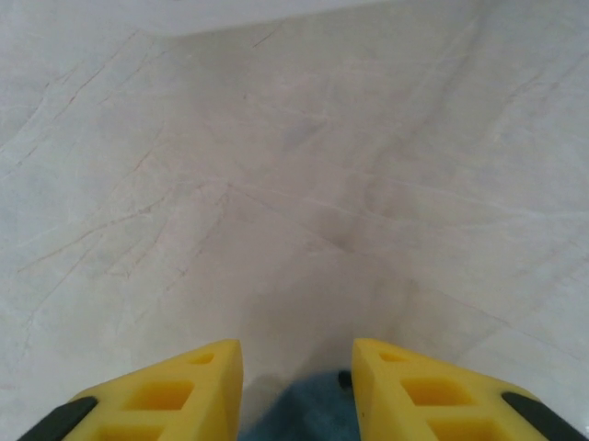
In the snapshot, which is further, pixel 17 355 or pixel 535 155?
pixel 17 355

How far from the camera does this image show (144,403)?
0.070m

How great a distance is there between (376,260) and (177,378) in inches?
2.33

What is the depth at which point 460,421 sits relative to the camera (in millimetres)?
57

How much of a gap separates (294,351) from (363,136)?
2.57 inches

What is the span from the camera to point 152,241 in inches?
4.52

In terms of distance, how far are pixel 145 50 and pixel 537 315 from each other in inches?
5.48

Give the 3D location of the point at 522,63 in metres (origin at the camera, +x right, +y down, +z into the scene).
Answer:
(0.061, -0.042, 0.095)

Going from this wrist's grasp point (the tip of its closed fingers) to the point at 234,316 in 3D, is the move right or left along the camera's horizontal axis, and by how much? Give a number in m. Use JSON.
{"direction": "left", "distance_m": 0.018}

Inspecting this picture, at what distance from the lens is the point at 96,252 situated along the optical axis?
0.119 m

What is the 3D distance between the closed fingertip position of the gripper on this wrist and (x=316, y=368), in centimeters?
1.5

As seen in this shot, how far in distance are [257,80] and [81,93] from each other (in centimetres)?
6.2

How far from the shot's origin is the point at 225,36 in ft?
0.365

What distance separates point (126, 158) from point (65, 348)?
0.220 feet

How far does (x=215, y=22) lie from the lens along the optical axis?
0.367ft

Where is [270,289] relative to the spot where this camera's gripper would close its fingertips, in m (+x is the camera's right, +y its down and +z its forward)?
(-0.007, -0.015, 0.014)

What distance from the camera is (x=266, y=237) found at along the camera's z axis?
10.8 centimetres

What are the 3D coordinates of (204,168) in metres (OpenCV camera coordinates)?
(-0.026, -0.016, 0.112)

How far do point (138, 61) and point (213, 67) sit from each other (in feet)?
0.087

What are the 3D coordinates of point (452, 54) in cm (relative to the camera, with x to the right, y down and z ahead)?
(4.4, -4.6, 9.8)

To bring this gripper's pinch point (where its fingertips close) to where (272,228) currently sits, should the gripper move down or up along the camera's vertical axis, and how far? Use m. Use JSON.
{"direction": "up", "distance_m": 0.033}

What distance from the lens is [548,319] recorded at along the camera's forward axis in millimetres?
93

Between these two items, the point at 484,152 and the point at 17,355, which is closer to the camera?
the point at 484,152

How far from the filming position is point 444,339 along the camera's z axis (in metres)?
0.097
